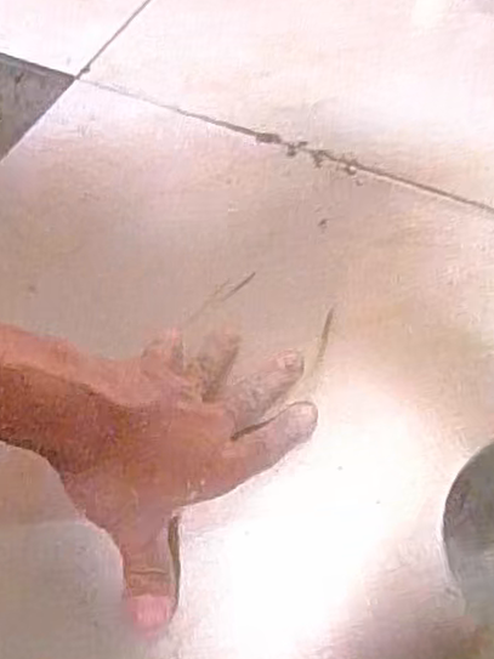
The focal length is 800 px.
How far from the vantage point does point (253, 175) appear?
608 millimetres

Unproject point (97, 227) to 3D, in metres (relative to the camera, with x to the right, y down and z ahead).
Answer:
(-0.106, -0.073, 0.566)

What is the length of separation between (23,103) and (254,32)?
0.217m

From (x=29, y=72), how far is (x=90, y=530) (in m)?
0.439

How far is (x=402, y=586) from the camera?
0.427 metres

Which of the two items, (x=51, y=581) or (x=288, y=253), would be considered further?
(x=288, y=253)

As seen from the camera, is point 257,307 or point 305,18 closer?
point 257,307

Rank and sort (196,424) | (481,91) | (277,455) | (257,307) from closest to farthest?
(196,424) → (277,455) → (257,307) → (481,91)

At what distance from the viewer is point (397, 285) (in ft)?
1.819

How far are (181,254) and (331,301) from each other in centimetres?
11.0

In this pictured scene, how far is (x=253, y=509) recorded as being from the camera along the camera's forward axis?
0.450 metres

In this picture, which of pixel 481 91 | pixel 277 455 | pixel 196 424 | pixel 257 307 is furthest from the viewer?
pixel 481 91

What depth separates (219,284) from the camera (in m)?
0.542

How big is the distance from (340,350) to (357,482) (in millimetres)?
93

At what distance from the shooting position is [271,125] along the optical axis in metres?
0.648

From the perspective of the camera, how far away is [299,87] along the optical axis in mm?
676

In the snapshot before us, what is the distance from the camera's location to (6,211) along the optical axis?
22.75 inches

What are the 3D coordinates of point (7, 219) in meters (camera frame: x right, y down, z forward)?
(-0.173, -0.080, 0.572)

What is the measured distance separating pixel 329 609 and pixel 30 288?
0.274m

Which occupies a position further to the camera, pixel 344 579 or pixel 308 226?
pixel 308 226

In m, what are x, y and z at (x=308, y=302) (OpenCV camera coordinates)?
(0.041, -0.018, 0.539)

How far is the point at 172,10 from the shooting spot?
29.59 inches

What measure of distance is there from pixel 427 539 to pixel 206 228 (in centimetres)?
25.9
